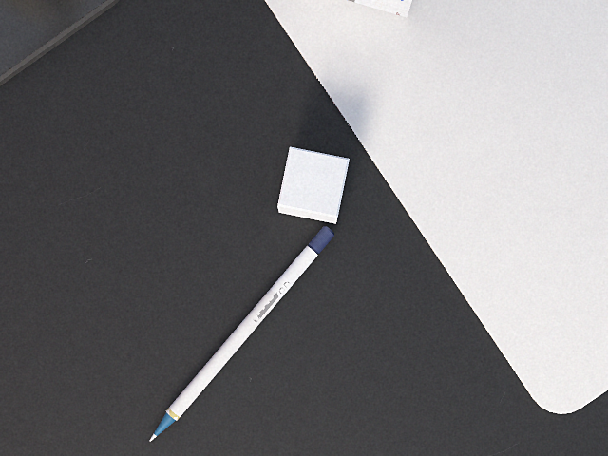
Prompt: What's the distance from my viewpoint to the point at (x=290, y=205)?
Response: about 48.2 cm

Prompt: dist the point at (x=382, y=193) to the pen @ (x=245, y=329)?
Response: about 9.4 cm

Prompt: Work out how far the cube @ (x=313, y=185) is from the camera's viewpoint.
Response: about 48.3 cm

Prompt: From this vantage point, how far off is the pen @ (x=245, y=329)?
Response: about 49.8 cm

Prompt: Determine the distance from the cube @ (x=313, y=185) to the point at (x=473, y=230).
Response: about 8.5 cm

